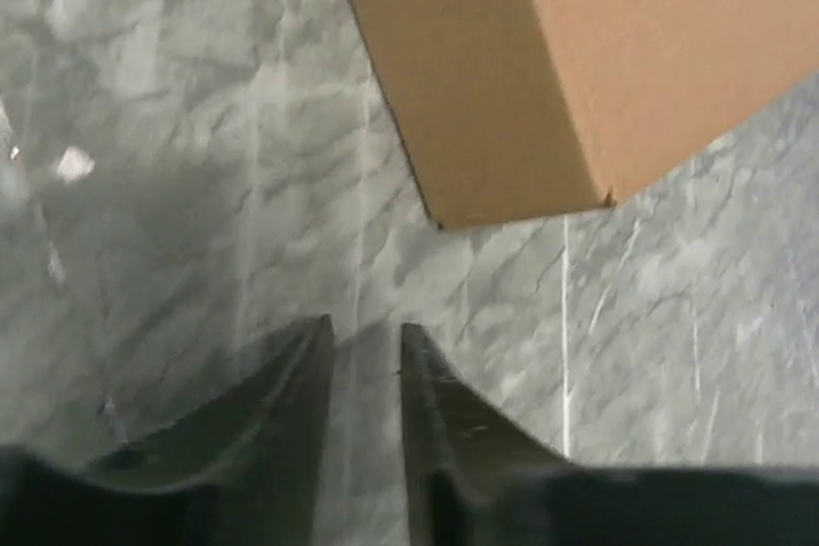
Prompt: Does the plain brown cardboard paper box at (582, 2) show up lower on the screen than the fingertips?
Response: no

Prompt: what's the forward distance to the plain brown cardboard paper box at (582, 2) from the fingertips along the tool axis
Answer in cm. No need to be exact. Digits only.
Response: 4

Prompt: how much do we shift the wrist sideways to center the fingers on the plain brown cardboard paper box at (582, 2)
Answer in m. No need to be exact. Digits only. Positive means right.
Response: 0.04

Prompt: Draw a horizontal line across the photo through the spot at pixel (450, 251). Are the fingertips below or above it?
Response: below

